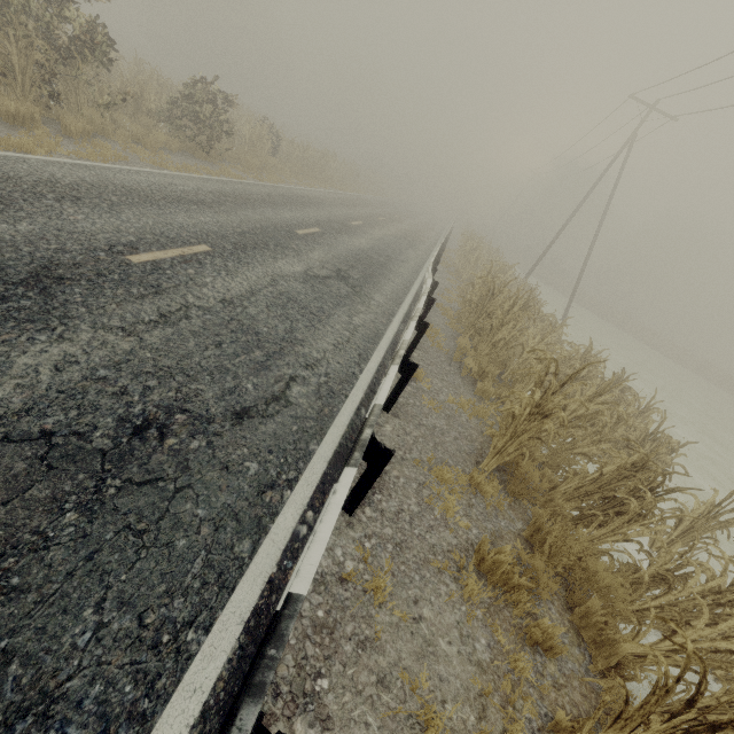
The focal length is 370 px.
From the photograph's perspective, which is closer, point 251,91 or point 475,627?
point 475,627

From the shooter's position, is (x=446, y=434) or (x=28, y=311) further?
(x=446, y=434)

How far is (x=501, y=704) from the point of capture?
9.32 ft

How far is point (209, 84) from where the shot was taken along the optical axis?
13219 mm

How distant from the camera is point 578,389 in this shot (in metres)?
6.39

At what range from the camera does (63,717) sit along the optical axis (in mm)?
1715

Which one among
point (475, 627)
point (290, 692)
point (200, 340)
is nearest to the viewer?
point (290, 692)

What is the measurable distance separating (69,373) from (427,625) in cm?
372

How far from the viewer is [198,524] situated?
270 centimetres

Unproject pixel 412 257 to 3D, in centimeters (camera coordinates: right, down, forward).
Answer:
(198, -478, 1603)

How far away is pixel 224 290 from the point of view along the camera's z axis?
5.61 m

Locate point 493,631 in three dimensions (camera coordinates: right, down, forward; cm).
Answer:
(114, 238, 330)

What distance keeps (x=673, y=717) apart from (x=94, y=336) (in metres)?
5.31

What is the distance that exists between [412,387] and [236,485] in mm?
3926

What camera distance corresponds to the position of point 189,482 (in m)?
2.91

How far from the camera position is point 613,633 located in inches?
144

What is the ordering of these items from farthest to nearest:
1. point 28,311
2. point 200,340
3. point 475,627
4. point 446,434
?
point 446,434
point 200,340
point 28,311
point 475,627

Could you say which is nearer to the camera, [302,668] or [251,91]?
[302,668]

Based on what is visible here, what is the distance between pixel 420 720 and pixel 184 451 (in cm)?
263

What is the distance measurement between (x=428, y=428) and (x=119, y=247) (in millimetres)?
5197

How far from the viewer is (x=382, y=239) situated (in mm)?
15953
